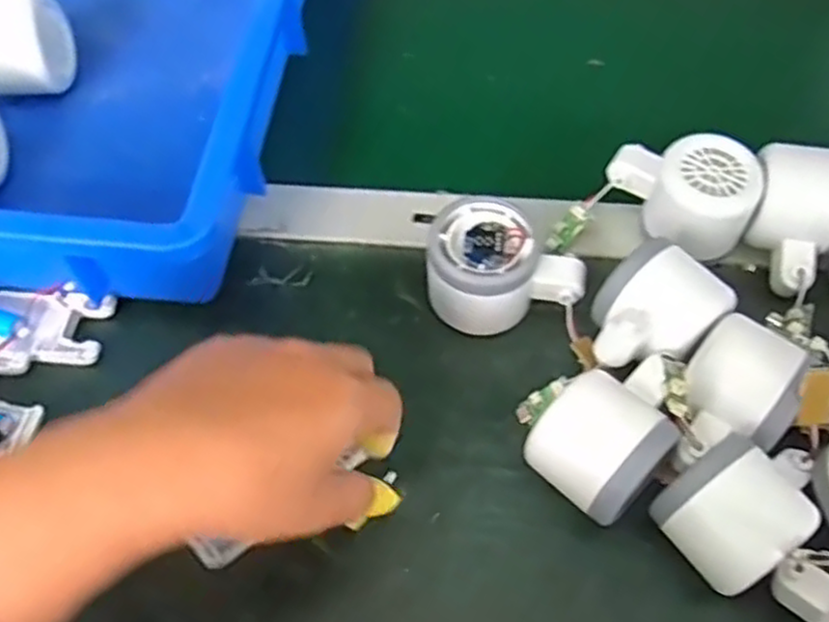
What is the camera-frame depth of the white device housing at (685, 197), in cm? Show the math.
Opposite edges: (606, 180), (764, 180)
Actual size across the line of sight: about 9.1 cm
Apparent size = 764 - 606 = 158 px
Focal length: about 740 px
Distance from the camera = focal length * actual size / apparent size = 740 * 9.1 / 158 = 42.6 cm
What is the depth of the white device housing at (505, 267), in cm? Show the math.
Opposite edges: (426, 266), (585, 266)
Actual size across the line of sight: about 8.7 cm
Apparent size = 585 - 426 = 159 px
Distance from the camera = focal length * actual size / apparent size = 740 * 8.7 / 159 = 40.5 cm
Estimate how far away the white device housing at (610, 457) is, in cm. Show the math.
Opposite edges: (639, 397), (559, 493)
Actual size across the line of sight: about 6.0 cm
Apparent size = sqrt((639 - 559)^2 + (493 - 397)^2) = 125 px
Distance from the camera = focal length * actual size / apparent size = 740 * 6.0 / 125 = 35.5 cm
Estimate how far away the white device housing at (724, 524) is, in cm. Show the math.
Opposite edges: (691, 465), (778, 565)
Actual size across the line of sight: about 6.1 cm
Apparent size = sqrt((778 - 691)^2 + (565 - 465)^2) = 133 px
Distance from the camera = focal length * actual size / apparent size = 740 * 6.1 / 133 = 33.9 cm
